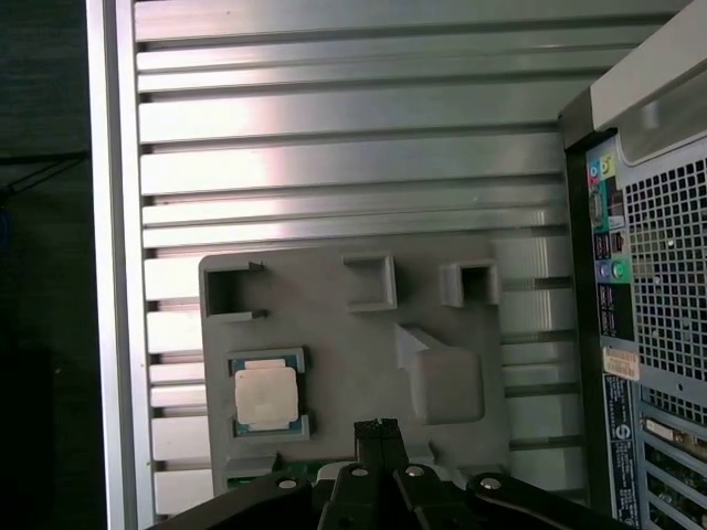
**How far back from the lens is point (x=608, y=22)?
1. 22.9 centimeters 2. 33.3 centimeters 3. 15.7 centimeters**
2. 33.3 centimeters

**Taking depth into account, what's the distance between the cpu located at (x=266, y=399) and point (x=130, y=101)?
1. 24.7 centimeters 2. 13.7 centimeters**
1. 24.7 centimeters

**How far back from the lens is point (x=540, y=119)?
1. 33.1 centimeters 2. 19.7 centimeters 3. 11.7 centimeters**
1. 33.1 centimeters

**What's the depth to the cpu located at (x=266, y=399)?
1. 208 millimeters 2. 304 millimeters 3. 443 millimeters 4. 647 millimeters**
2. 304 millimeters

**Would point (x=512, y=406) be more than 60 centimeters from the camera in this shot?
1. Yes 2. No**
2. No

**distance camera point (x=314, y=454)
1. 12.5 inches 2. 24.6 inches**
1. 12.5 inches

